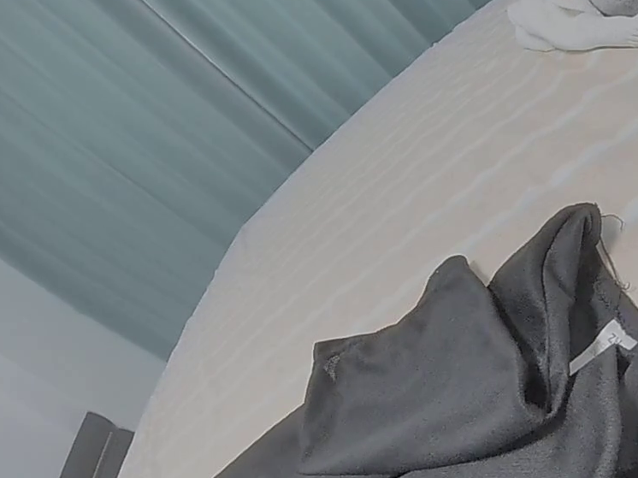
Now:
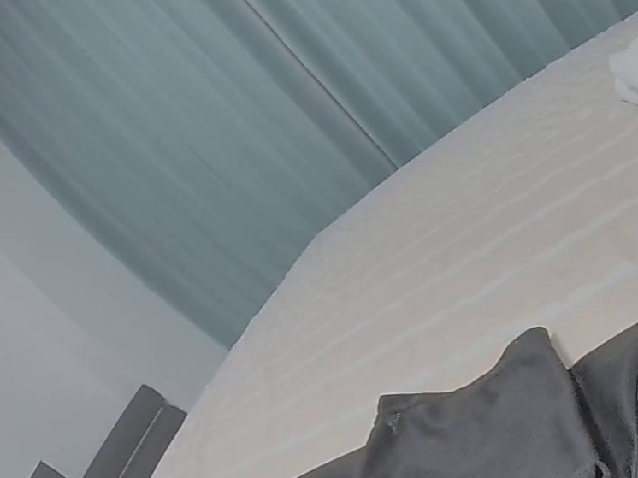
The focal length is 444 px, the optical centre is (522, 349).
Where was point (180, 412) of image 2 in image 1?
[129, 432]
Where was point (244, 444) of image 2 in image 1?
[195, 438]
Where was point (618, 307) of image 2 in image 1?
[529, 225]
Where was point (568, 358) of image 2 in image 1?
[485, 276]
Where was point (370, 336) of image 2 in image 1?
[303, 306]
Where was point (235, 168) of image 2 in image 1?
[149, 174]
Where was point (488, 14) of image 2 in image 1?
out of view
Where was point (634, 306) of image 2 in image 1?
[542, 222]
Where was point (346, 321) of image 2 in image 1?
[279, 299]
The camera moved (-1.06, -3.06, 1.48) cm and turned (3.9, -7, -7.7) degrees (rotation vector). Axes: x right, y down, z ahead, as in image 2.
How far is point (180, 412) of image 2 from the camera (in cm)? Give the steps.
Match in image 1: (129, 432)
Lens distortion: too large to triangulate
Depth by eye ≈ 204.4 cm
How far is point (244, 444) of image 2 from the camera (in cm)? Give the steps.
Match in image 1: (195, 438)
Lens distortion: too large to triangulate
Depth by eye ≈ 55.0 cm
